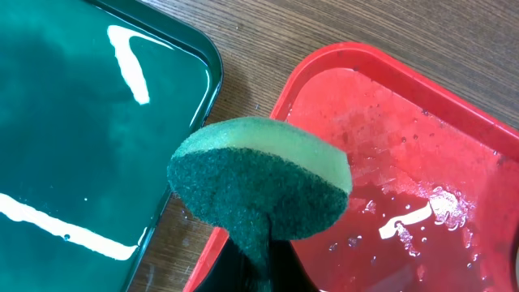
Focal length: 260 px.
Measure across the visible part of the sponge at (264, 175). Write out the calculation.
True span ≈ 3.8 cm
Opposite edges: (220, 226), (303, 131)
Span in pixels = √((303 − 220)² + (226 − 131)²) = 126 px
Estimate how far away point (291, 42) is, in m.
0.191
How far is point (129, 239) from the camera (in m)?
0.193
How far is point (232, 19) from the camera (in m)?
0.185
